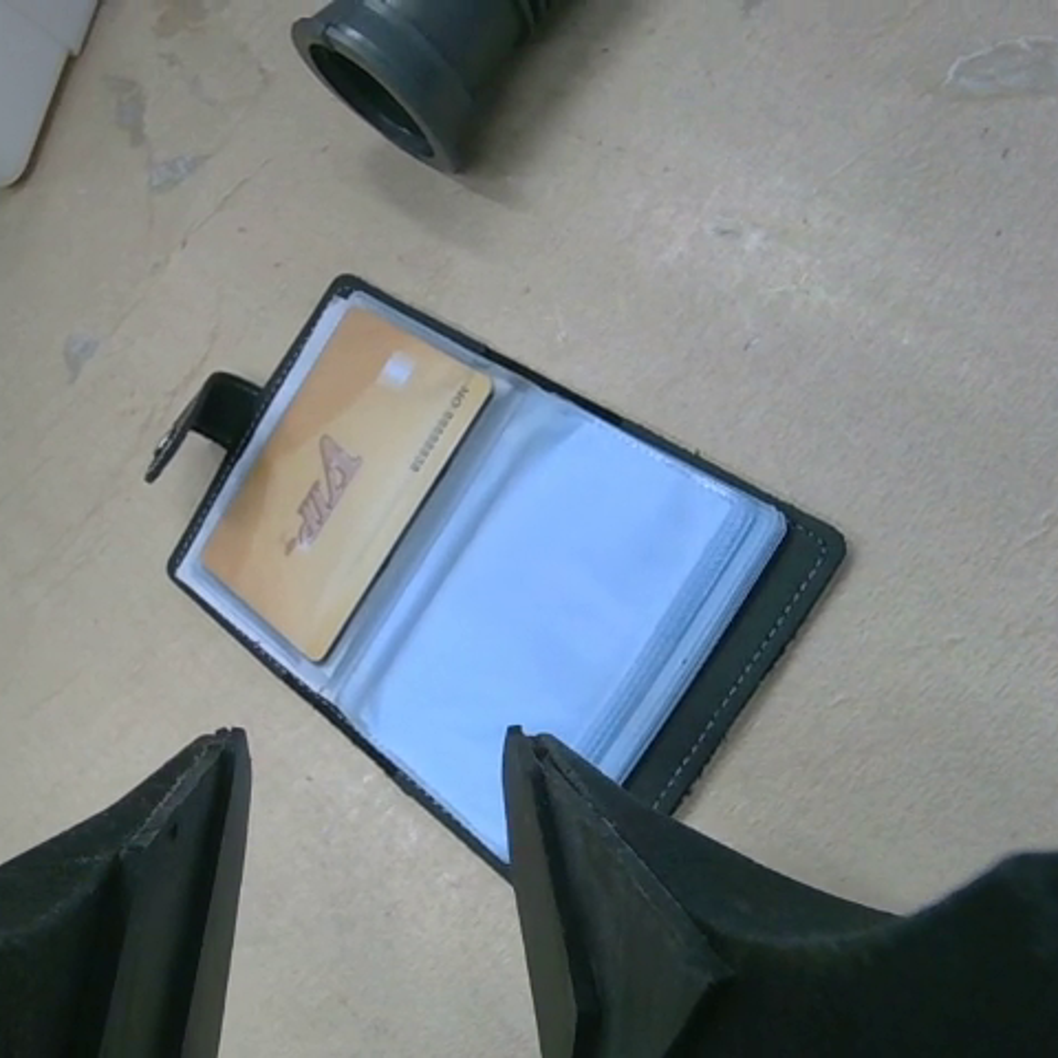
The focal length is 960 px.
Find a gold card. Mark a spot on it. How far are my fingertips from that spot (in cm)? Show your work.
Where the fingertips would meet: at (377, 712), depth ≈ 14.8 cm
Gold card: at (389, 402), depth ≈ 25.6 cm
Ahead = object depth − fingertip depth = 25.6 − 14.8 = 10.8 cm
Right of the fingertips ≈ 0.2 cm
Down from the fingertips ≈ -6.4 cm
Straight-line distance = √(ahead² + right² + down²) = √(10.8² + 0.2² + (-6.4)²) = 12.6 cm
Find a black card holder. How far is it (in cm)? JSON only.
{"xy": [772, 594], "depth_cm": 20.1}
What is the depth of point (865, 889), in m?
0.187
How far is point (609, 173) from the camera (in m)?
0.245
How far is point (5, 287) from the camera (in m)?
0.362
